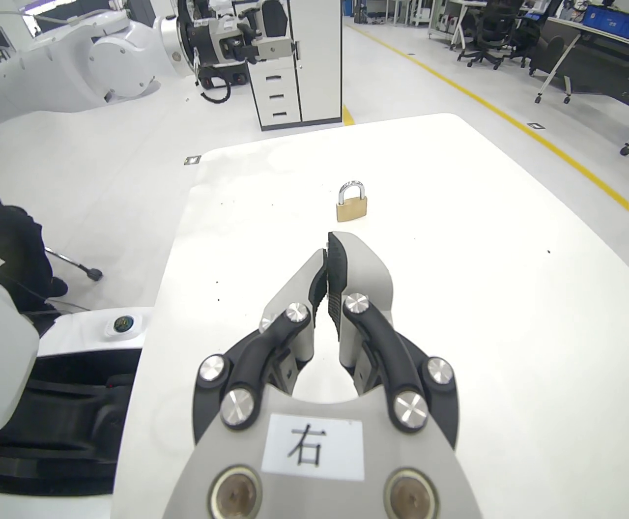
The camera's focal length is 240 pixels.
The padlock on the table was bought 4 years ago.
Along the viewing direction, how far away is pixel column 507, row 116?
203.4 centimetres.
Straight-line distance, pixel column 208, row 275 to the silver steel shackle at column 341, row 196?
20.6 centimetres.
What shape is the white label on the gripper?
Rectangular
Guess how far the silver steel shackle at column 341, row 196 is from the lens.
31.8 centimetres.
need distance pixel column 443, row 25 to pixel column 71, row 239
526.8 centimetres.
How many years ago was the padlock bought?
The padlock was bought 4 years ago.
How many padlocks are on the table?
There is one padlock on the table.
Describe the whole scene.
A grey and black two-fingered gripper reaches over a white table with a small object in front of it. Around the table is a pale floor with a yellow line, along with a white robot arm, a cabinet, desks and office chairs.
